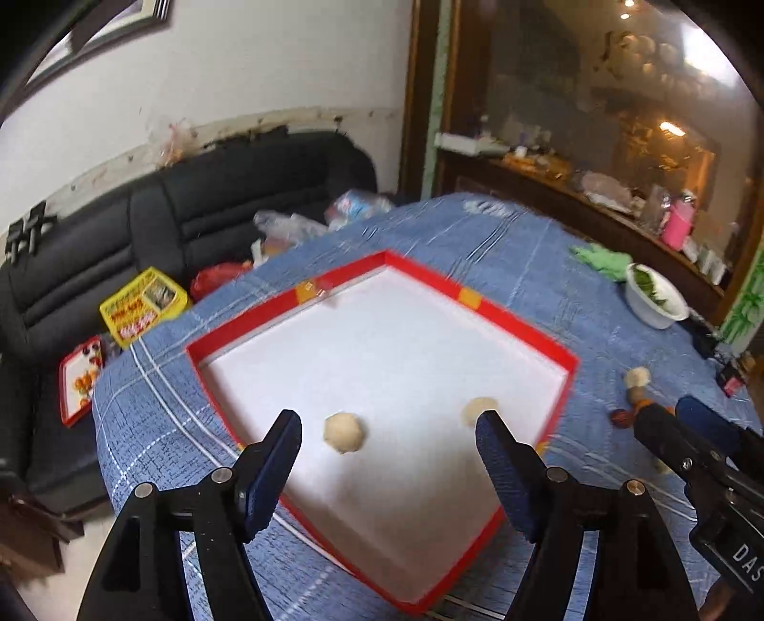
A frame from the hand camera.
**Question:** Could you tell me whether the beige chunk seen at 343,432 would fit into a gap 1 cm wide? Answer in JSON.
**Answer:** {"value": false}

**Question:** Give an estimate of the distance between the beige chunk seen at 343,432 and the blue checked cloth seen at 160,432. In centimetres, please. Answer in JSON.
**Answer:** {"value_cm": 15.3}

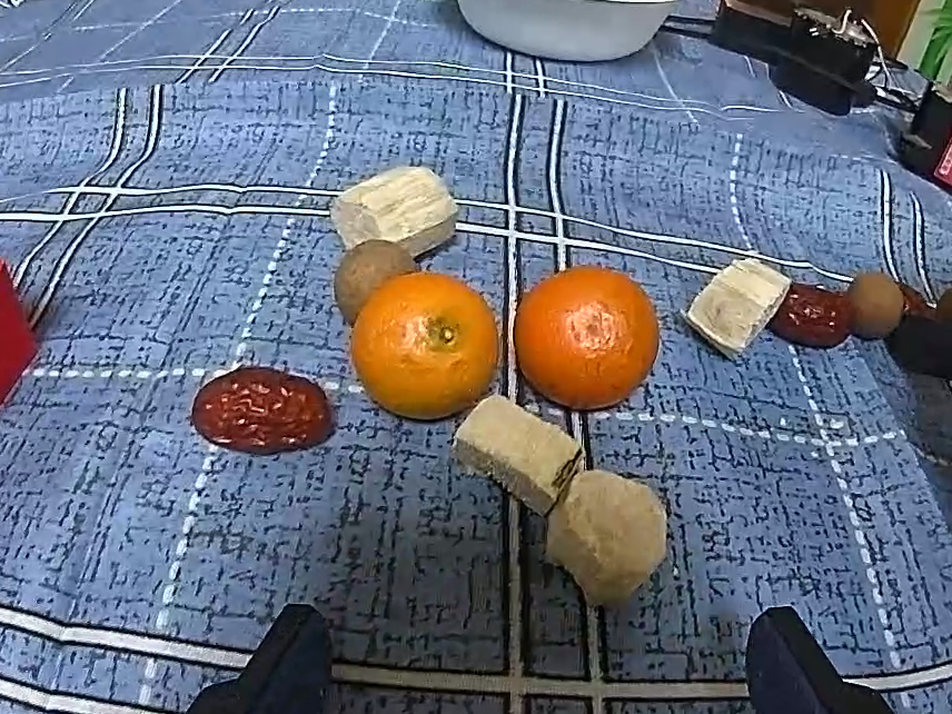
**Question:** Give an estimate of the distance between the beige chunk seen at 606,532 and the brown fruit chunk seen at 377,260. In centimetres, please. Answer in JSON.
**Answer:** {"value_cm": 8.8}

